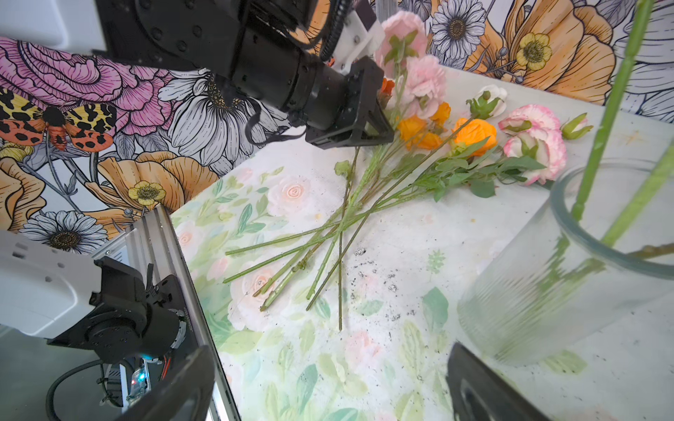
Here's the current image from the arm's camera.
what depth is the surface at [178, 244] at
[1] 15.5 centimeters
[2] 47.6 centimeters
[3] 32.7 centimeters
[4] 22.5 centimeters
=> 2
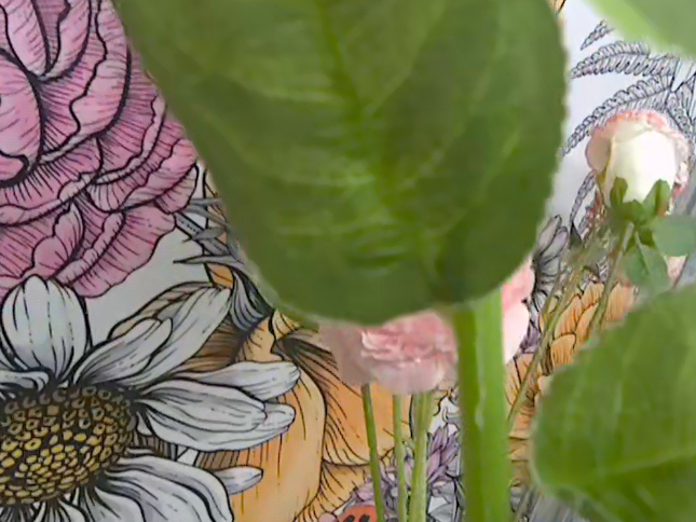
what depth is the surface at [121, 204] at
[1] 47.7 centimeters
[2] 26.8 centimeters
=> 1
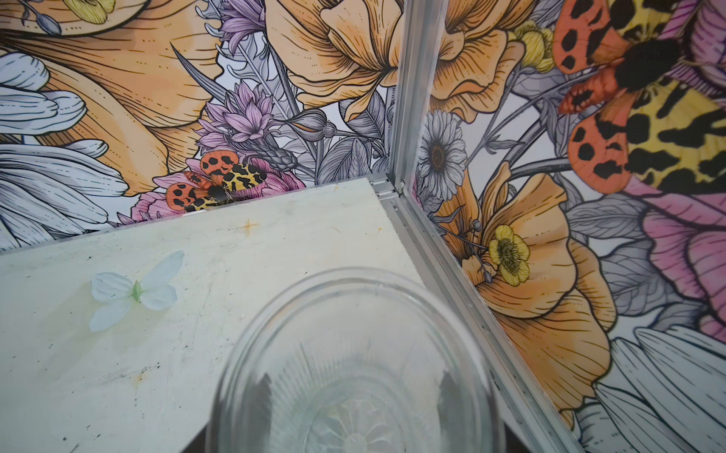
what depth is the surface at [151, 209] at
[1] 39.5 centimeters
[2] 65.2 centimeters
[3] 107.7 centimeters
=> 1
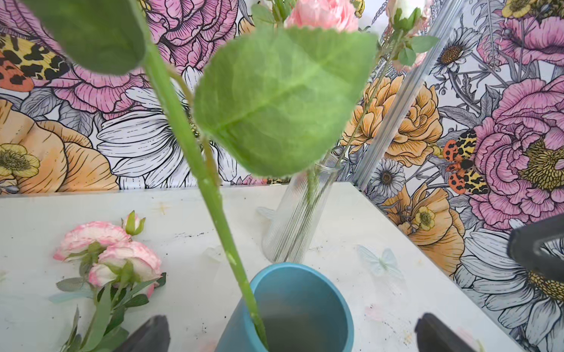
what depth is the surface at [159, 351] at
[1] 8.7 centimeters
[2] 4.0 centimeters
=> 1
